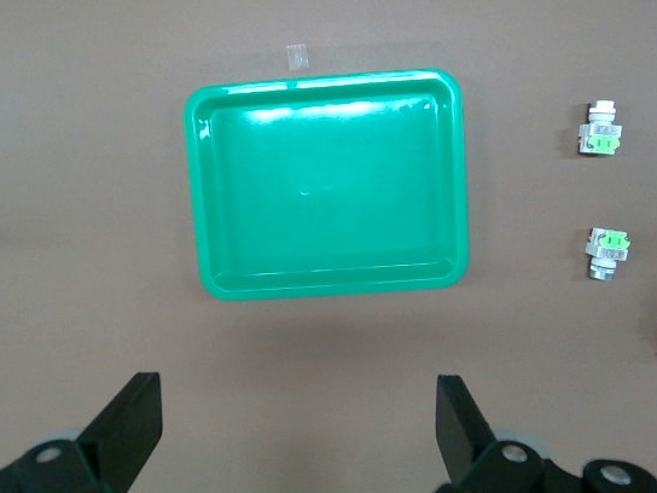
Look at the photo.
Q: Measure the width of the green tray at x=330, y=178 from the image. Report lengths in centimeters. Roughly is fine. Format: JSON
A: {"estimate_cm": 33}
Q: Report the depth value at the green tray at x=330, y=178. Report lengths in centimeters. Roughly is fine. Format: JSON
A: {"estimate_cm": 59}
